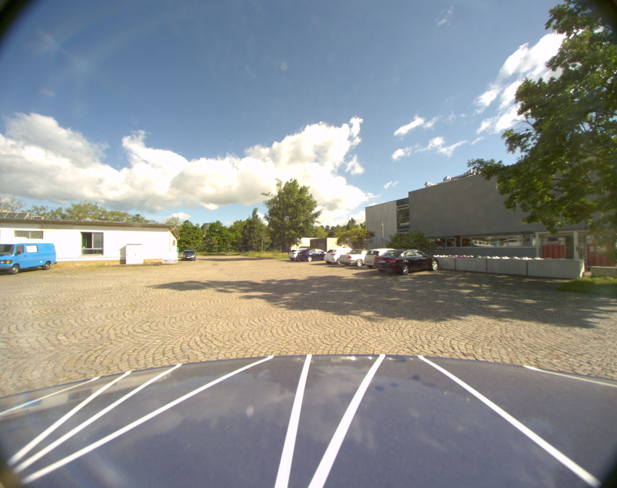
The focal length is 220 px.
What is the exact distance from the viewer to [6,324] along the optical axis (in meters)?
5.13

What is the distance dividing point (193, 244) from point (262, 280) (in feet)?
210

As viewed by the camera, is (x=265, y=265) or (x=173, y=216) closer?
(x=265, y=265)

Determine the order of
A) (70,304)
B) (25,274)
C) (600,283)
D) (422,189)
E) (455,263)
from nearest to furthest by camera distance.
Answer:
1. (70,304)
2. (600,283)
3. (455,263)
4. (25,274)
5. (422,189)

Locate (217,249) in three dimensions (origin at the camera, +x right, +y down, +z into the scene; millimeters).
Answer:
(-30044, 934, 70487)

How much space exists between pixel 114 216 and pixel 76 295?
6650cm

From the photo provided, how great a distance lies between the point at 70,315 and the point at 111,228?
66.8ft

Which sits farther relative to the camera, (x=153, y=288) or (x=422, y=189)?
(x=422, y=189)

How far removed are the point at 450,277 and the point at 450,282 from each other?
70.0 inches

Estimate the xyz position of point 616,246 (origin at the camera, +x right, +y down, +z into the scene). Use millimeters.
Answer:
(11223, -5, 7924)

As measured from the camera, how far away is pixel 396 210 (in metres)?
30.4

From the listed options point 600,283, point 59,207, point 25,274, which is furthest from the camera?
point 59,207

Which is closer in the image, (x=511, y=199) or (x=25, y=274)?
(x=511, y=199)

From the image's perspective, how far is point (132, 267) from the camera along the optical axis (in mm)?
20100

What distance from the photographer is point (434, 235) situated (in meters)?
25.7

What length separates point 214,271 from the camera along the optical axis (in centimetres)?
1710

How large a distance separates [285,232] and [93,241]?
2168 centimetres

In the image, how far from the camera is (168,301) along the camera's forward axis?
7724 mm

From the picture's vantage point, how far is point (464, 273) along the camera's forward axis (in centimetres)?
1291

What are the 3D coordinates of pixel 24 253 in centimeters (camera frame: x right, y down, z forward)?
(-2086, 50, 1585)

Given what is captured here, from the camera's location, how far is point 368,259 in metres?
15.6

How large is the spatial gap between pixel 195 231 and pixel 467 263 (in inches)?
2907

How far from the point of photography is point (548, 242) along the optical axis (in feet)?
43.3
